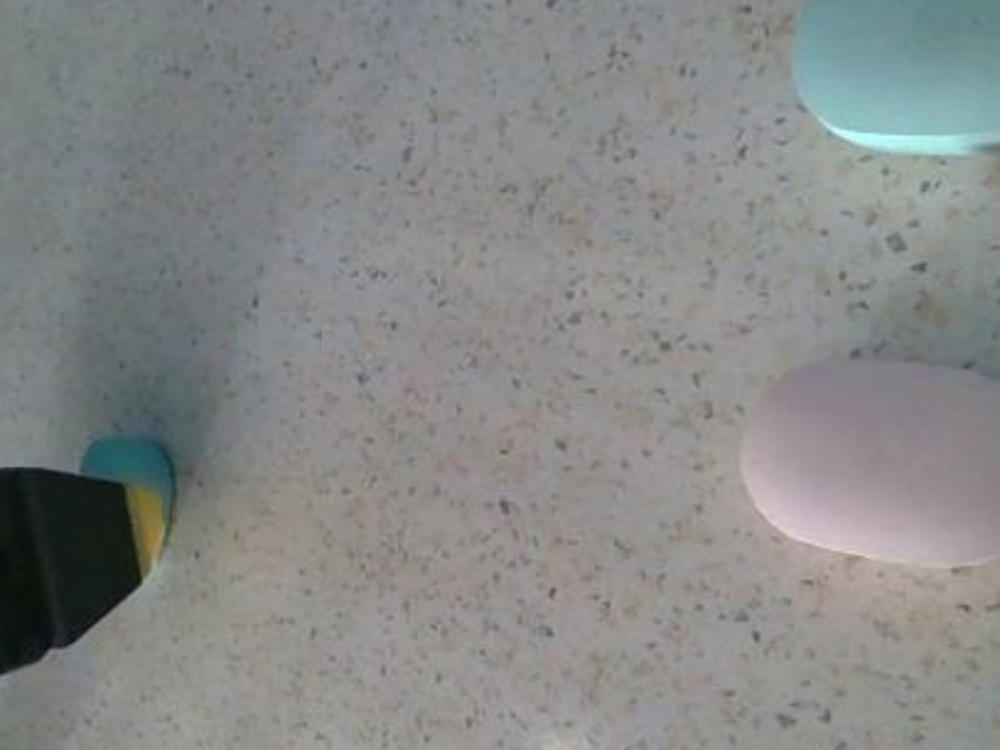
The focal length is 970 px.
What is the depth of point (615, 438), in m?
0.26
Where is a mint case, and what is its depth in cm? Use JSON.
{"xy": [969, 33], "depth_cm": 17.9}
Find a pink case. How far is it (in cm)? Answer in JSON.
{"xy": [898, 463], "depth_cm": 19.0}
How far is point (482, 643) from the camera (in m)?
0.29
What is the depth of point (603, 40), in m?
0.26
